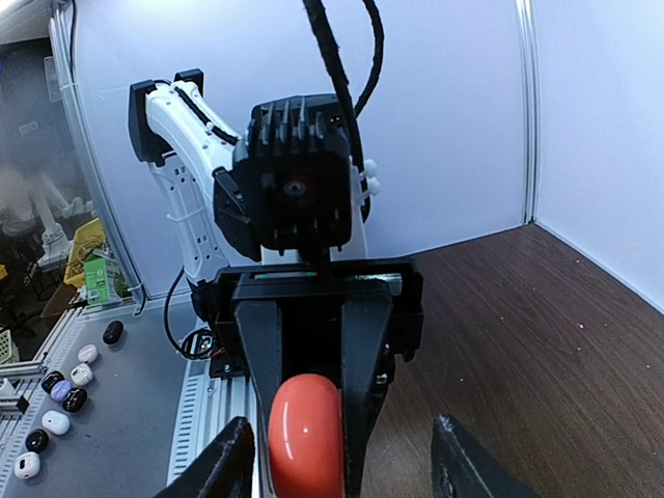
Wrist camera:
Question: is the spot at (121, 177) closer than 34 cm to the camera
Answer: nope

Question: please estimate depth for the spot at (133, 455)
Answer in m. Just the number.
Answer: 0.383

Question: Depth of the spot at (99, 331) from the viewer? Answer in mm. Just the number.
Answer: 667

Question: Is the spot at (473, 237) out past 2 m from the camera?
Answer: nope

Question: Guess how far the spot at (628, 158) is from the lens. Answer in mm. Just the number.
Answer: 494

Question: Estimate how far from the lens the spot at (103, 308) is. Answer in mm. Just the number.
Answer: 744

